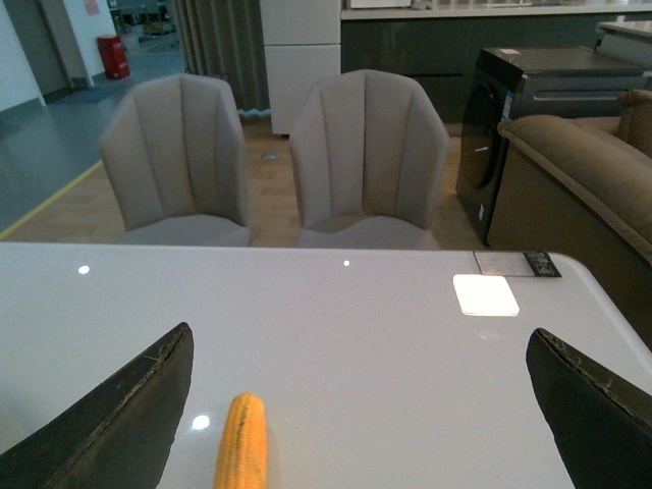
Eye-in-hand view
find the forward offset of the corn seen at (240, 469) from the fingertips along the gripper's pointing direction
Report lengths in mm. Format: JSON Answer: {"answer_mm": 135}
Relative to the gripper's current aim, how far over and up or down is the corn seen at (240, 469), in mm? Format: JSON Count left and down as positive. Answer: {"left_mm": 84, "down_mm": 278}
